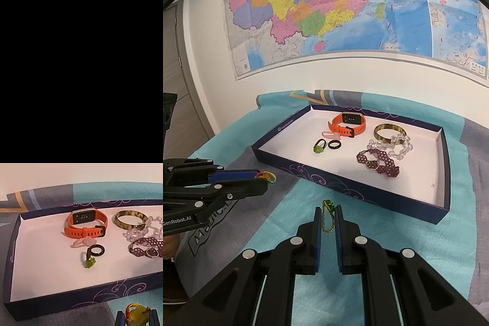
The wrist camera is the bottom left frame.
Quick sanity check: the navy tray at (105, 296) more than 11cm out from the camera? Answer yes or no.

Yes.

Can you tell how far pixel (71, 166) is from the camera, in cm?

Roughly 35.4cm.

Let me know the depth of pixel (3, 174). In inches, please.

Roughly 13.2in.

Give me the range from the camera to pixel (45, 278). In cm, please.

Roughly 21.5cm.

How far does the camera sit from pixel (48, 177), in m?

Roughly 0.360m.

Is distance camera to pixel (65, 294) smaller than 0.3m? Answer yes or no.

Yes.

